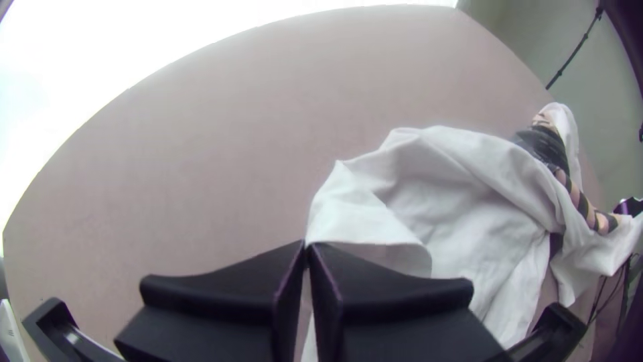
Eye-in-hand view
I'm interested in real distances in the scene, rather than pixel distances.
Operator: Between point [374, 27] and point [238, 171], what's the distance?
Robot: 29.4 centimetres
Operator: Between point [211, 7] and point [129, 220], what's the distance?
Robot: 34.6 centimetres
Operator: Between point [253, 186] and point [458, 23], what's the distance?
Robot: 58.6 centimetres
